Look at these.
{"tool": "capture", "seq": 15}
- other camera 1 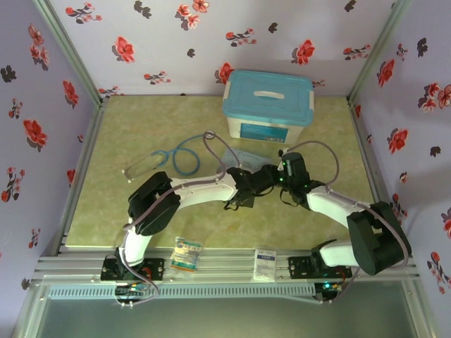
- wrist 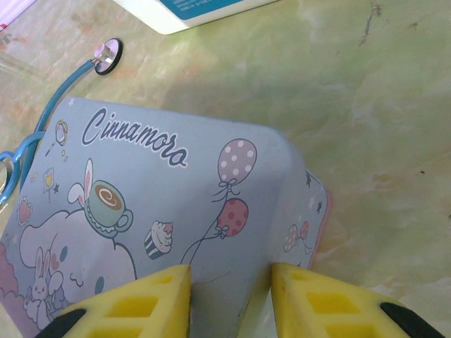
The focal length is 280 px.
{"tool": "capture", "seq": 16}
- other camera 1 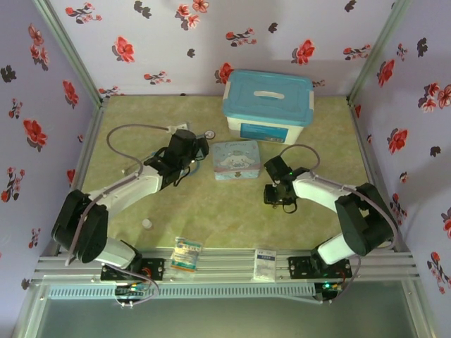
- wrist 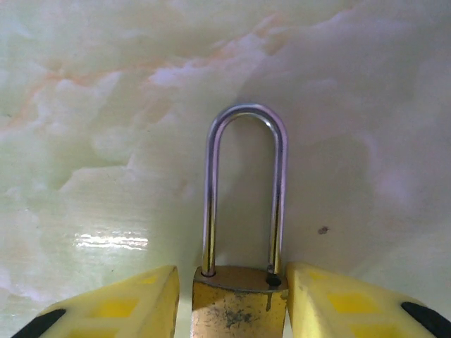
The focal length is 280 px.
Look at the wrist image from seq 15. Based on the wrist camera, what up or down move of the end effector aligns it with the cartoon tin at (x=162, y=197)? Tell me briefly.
About 1.5 centimeters up.

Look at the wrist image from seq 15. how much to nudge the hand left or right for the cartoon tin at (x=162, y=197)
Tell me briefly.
Best guess: 2.8 centimeters left.

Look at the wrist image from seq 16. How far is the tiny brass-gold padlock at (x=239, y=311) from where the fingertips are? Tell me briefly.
1.2 centimeters from the fingertips.

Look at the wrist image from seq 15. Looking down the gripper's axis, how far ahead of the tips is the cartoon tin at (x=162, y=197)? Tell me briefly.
2.8 centimeters from the fingertips.

